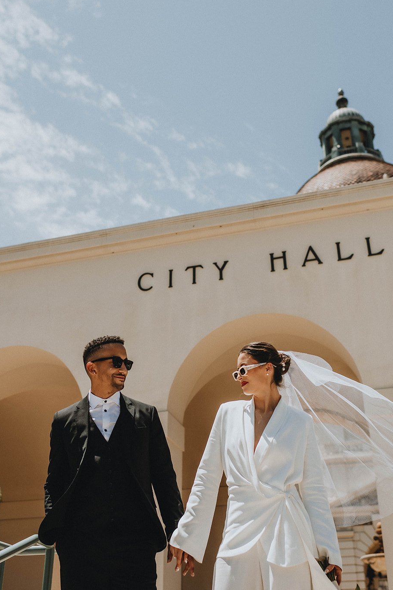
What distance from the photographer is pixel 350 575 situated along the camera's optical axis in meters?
14.3

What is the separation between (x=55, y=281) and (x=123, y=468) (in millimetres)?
5766

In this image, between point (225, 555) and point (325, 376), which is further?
point (325, 376)

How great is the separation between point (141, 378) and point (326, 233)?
2902 mm

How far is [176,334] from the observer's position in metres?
7.73

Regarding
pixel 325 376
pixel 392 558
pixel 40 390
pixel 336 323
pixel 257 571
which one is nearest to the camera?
pixel 257 571

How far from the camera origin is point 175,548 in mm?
3271

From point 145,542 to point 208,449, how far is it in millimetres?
646

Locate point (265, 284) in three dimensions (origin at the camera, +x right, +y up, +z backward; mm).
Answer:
(852, 128, -7648)

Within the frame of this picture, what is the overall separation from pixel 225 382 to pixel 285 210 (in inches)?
145

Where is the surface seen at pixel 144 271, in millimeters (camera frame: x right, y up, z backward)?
(-698, 312, -8291)

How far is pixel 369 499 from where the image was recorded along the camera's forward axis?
148 inches

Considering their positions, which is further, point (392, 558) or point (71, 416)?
point (392, 558)

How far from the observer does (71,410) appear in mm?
3521

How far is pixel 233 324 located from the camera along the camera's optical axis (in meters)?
7.71

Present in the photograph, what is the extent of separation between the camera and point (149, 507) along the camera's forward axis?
3.15 m

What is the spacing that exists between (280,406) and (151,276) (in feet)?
16.2

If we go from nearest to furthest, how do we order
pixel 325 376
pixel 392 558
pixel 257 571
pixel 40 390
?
pixel 257 571
pixel 325 376
pixel 392 558
pixel 40 390

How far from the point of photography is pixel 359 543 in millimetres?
14440

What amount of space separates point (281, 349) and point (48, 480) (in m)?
5.86

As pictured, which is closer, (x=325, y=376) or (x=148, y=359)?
(x=325, y=376)

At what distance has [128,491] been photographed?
10.5ft

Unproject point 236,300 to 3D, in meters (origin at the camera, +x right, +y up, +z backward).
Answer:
(0.49, -0.06, -7.68)
